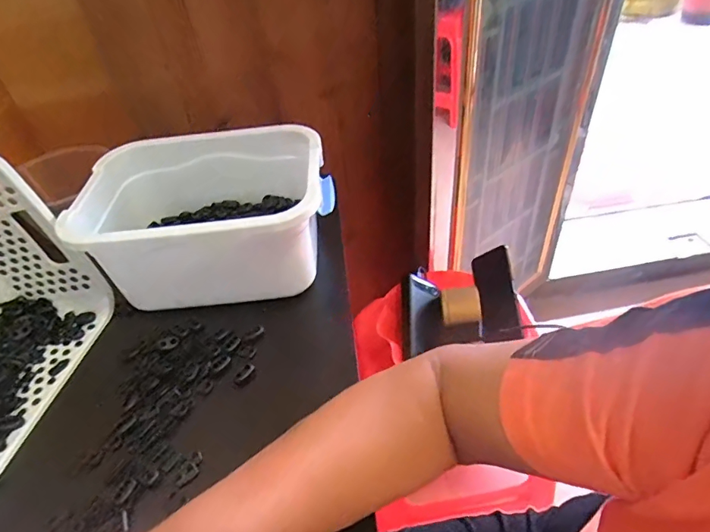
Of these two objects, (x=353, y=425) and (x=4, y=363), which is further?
(x=4, y=363)

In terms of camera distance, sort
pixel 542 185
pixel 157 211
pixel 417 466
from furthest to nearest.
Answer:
pixel 542 185
pixel 157 211
pixel 417 466

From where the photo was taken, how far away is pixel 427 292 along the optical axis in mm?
783

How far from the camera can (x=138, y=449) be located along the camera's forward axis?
0.385 meters

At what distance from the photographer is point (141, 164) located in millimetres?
527

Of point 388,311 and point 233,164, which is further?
point 388,311

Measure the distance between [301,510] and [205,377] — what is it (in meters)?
0.204

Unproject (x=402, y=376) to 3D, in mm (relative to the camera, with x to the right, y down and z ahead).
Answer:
(33, 76, 322)

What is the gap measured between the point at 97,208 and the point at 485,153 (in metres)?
0.638

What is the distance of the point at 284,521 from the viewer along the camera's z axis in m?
0.259

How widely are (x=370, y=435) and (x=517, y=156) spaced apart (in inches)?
30.57

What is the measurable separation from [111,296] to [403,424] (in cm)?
36.3

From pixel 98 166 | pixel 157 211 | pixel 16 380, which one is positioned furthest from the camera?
pixel 157 211

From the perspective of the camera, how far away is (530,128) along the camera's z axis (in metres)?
0.864

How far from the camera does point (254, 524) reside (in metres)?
0.251

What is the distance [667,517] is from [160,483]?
0.336m

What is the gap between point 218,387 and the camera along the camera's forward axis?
42.8cm

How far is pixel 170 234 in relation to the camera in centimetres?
41.0

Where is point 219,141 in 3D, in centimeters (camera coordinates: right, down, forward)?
(-15.4, -14.2, 53.2)

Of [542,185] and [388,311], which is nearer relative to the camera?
[388,311]

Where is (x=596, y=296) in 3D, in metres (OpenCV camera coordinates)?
(0.691, 0.088, 1.333)

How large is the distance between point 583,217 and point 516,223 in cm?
68.4

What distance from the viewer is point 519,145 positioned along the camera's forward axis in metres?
0.897
